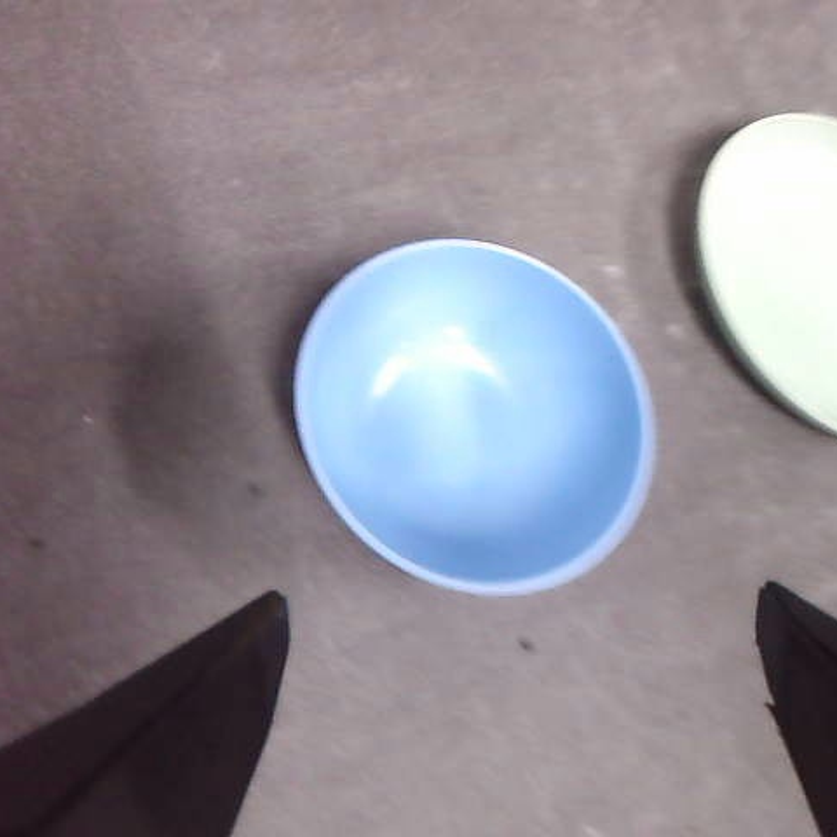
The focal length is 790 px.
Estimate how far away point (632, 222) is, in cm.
41.6
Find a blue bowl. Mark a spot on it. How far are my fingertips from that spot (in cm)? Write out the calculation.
Where the fingertips would meet: pixel (531, 609), depth ≈ 12.3 cm
Blue bowl: pixel (475, 405), depth ≈ 34.0 cm
Ahead = object depth - fingertip depth = 34.0 - 12.3 = 21.7 cm
Right of the fingertips ≈ -2.3 cm
Down from the fingertips ≈ -3.6 cm
Straight-line distance = √(ahead² + right² + down²) = √(21.7² + (-2.3)² + (-3.6)²) = 22.1 cm
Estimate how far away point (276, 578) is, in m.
0.298
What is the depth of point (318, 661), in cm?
29.5
